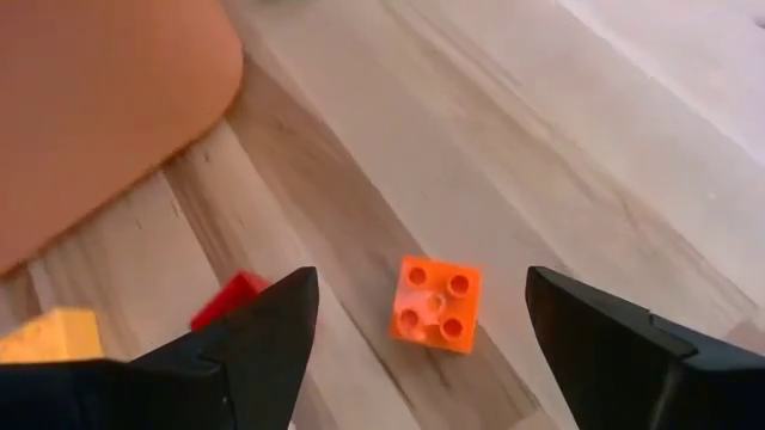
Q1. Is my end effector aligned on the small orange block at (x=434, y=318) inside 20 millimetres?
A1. Nope

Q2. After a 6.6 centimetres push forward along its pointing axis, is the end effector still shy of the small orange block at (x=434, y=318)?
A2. Nope

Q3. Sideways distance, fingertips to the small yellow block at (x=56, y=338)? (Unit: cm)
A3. From here, 15.8 centimetres left.

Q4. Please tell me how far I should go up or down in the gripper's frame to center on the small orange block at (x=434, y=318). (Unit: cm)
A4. It's 3.2 centimetres down in the gripper's frame.

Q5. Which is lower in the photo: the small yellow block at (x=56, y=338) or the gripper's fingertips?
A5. In the photo, the small yellow block at (x=56, y=338) appears lower than the gripper's fingertips.

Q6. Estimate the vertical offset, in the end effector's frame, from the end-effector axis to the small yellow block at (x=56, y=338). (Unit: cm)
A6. Shift 5.5 centimetres down.

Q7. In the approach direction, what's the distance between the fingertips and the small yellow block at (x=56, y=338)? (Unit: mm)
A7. Looks like 44 millimetres.

